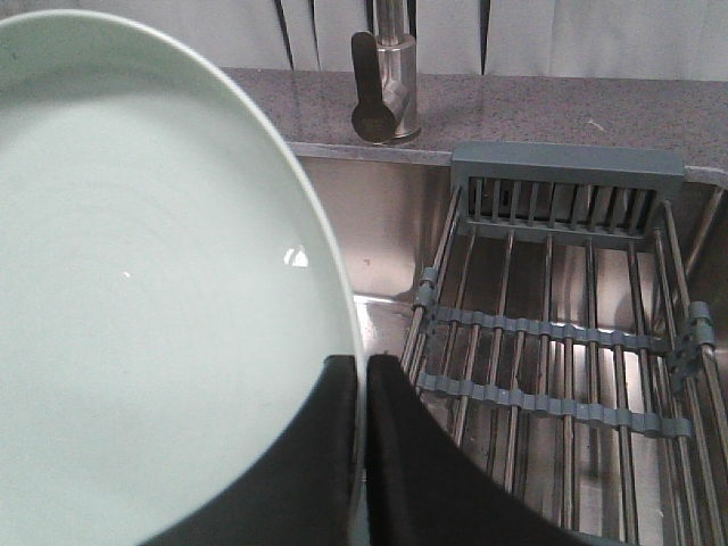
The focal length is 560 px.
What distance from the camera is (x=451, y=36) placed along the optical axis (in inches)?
25.04

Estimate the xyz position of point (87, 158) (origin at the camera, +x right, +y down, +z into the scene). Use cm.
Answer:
(-7.5, -2.6, 15.6)

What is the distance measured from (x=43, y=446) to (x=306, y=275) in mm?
88

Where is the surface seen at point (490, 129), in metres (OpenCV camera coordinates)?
(0.129, -0.124, 0.558)

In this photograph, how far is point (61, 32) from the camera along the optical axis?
0.14 m

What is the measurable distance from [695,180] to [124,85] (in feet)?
1.56

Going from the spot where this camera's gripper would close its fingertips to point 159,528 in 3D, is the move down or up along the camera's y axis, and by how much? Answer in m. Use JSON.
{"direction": "down", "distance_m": 0.040}

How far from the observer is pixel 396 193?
570 millimetres

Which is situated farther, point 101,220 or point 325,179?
point 325,179

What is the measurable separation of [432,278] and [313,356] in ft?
0.90

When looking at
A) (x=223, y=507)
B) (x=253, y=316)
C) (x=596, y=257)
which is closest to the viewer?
(x=223, y=507)

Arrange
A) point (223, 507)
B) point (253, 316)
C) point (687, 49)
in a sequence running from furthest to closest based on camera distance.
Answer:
point (687, 49) > point (253, 316) > point (223, 507)

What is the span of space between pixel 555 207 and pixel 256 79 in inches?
15.78

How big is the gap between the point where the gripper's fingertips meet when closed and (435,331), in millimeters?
322

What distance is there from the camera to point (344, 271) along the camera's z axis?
0.416ft

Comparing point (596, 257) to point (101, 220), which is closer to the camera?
point (101, 220)

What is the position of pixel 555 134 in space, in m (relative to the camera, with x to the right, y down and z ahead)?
(0.185, -0.114, 0.536)

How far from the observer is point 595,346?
1.434 ft

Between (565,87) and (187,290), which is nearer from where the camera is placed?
(187,290)

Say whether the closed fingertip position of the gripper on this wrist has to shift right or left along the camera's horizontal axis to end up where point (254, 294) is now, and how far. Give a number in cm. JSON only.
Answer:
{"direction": "left", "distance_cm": 2.8}

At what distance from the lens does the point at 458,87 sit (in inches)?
24.95

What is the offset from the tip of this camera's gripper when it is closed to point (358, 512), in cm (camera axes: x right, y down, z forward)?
(0.0, 2.4, -0.3)

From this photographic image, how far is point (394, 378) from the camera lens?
0.338ft

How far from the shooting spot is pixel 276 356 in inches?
5.69

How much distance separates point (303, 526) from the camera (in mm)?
61

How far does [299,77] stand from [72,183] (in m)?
0.57

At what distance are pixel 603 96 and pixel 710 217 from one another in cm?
17.2
